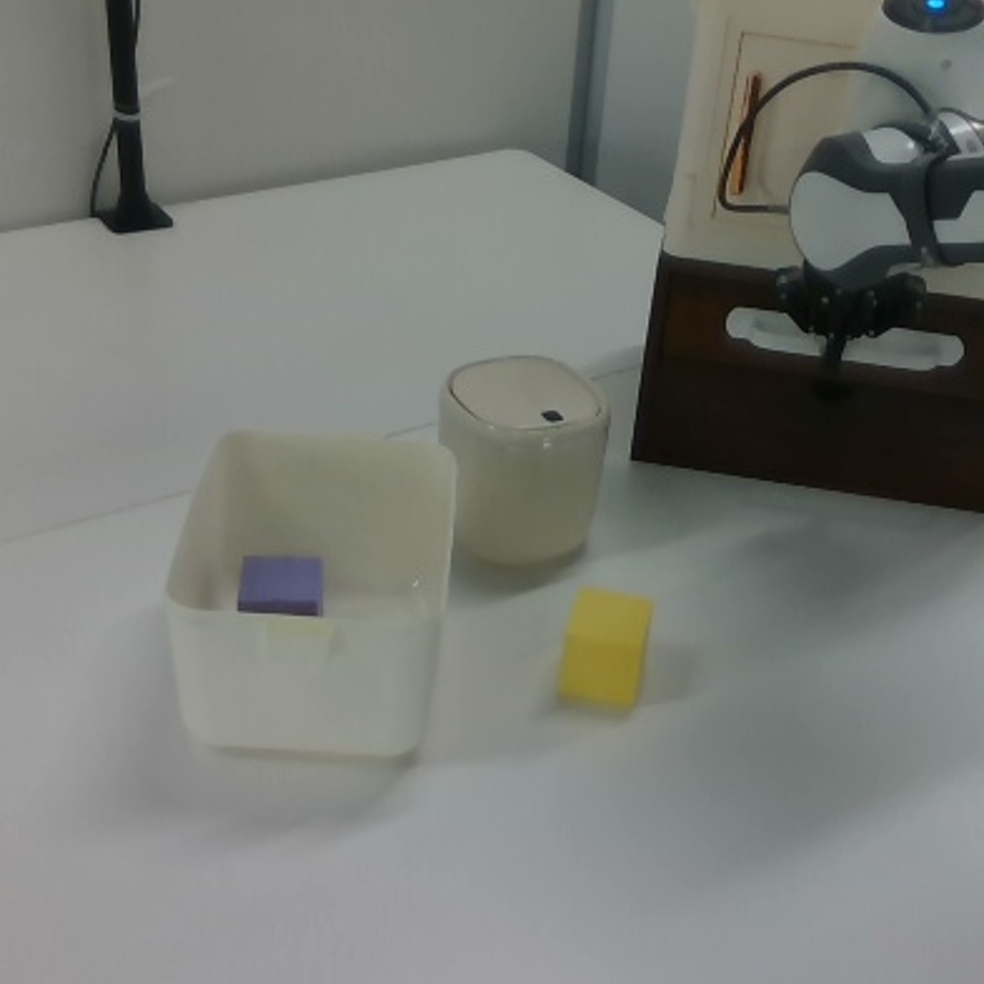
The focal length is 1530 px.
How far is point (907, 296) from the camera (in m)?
1.237
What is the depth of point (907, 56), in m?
1.006
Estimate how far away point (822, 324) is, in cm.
126.8
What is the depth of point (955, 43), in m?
0.994
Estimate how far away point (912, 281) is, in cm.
122.6
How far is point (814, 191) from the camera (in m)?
0.983
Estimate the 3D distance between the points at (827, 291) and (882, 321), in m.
0.059
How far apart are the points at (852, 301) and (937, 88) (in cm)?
25.2
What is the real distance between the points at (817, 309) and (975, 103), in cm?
29.6
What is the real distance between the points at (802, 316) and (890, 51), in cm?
28.2
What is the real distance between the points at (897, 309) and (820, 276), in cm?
7.6
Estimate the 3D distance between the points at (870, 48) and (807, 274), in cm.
22.5
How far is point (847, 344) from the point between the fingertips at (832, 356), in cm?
2.7
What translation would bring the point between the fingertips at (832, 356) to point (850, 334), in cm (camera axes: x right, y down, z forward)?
0.7, -1.4, -4.3
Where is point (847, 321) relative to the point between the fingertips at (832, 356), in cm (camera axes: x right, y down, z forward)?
0.5, -2.5, -3.9
